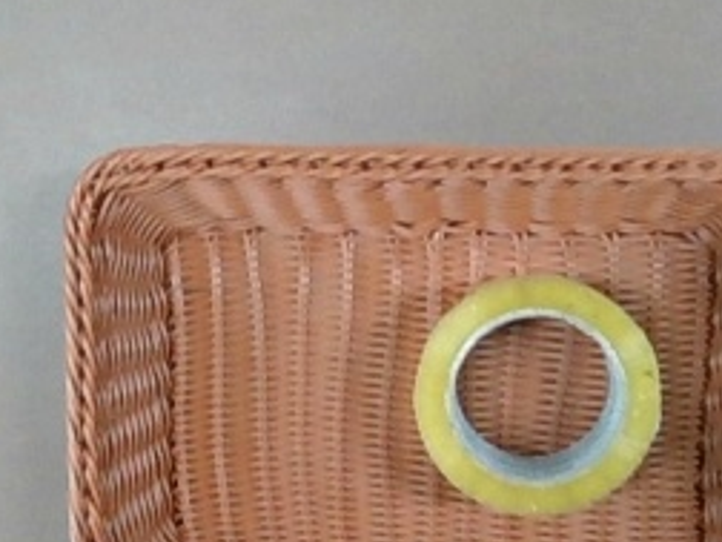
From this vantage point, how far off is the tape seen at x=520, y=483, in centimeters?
Depth: 52.1 centimeters.

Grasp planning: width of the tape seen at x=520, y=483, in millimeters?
About 112 millimeters, judging by the image.

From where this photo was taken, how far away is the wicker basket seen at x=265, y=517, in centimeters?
58.6 centimeters from the camera.

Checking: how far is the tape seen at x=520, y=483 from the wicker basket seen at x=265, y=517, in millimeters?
Just about 142 millimeters.

